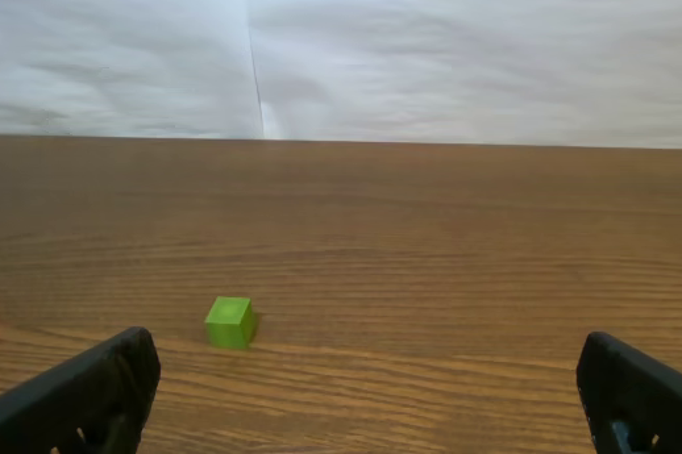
Question: how far to the green cube from the fingertips
Answer: The fingertips are 23.2cm from the green cube.

